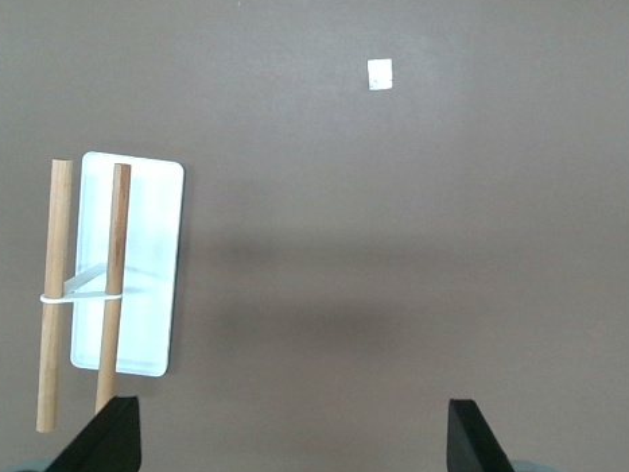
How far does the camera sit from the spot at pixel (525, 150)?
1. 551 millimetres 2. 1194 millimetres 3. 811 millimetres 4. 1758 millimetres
1
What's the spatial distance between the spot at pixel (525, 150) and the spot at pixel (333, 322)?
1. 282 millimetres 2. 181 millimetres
1
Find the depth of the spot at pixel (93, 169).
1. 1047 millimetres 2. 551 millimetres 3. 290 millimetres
2
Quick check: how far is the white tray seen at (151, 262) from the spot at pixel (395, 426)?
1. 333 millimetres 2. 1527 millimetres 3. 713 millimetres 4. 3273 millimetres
1
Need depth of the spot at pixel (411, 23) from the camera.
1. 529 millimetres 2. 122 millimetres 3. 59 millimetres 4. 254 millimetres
1
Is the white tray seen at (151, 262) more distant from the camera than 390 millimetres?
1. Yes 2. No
1
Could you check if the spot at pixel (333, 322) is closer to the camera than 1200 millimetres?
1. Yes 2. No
1
